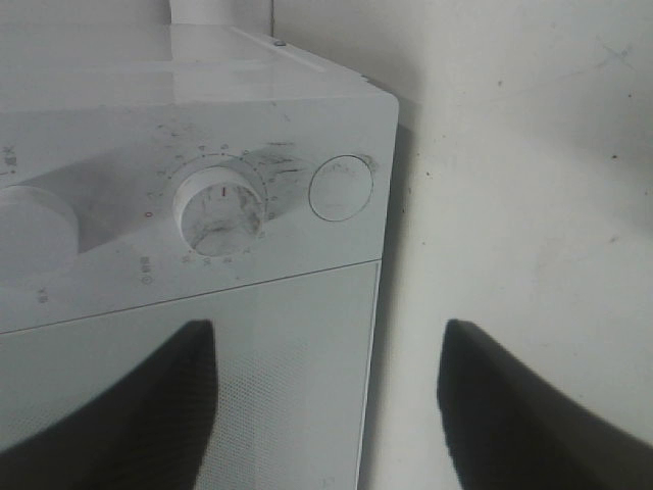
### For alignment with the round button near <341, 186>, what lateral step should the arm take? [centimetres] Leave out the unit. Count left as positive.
-1

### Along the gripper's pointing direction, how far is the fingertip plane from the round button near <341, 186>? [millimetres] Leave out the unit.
143

